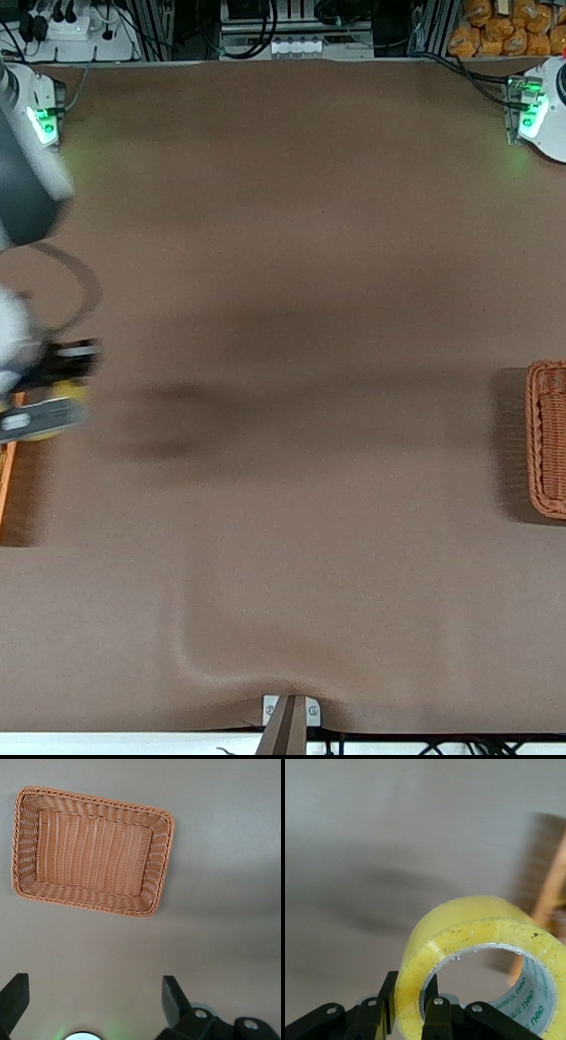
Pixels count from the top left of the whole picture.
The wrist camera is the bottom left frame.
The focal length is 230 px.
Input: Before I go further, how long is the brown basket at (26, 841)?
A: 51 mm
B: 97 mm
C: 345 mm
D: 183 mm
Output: C
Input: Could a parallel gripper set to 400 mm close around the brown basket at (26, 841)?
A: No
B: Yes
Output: B
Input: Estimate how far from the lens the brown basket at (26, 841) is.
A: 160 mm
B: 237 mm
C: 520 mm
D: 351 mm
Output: C
